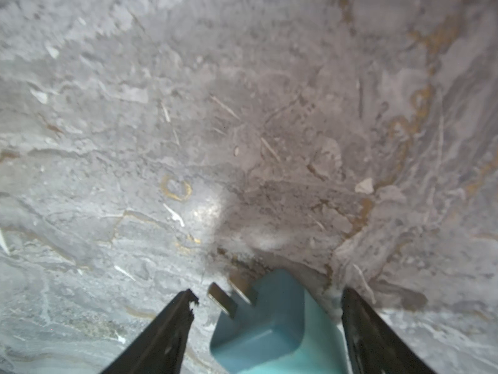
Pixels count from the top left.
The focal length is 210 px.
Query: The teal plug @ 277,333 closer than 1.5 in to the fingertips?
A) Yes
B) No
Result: A)
